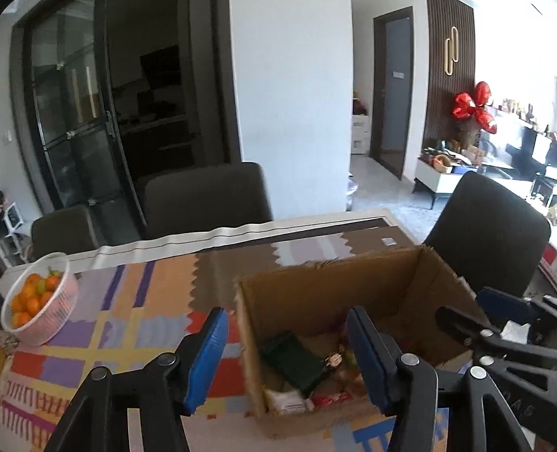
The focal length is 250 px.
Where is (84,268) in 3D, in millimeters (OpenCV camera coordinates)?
(-517, 98, 502)

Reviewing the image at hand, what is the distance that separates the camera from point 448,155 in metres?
1.868

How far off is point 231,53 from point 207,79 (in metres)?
0.248

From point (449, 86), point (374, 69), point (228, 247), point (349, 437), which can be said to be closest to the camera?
point (349, 437)

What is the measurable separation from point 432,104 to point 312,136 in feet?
5.285

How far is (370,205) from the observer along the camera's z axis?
7.112 ft

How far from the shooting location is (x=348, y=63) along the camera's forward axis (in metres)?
1.044

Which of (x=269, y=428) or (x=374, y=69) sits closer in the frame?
(x=269, y=428)

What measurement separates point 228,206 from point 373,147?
10.564ft

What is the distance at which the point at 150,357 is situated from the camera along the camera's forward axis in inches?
12.20

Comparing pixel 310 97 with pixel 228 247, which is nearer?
pixel 228 247

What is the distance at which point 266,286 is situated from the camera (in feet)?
0.838

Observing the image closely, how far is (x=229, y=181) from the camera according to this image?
680 millimetres

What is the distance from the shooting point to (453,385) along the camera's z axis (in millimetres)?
54

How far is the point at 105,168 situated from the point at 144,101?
82.76 inches

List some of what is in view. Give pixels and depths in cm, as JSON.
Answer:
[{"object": "open cardboard box", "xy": [411, 273], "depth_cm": 28.9}]

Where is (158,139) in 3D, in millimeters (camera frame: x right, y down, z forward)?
(-1597, -1185, 2888)

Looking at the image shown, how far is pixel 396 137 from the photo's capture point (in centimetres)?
292.0
